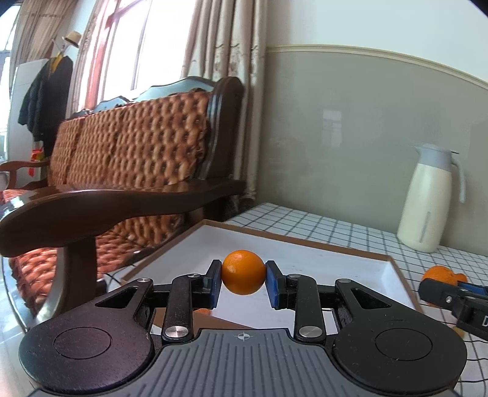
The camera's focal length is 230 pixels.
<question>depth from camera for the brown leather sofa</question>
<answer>0.766 meters.</answer>
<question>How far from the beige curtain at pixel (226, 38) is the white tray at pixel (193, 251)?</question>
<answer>0.749 meters.</answer>
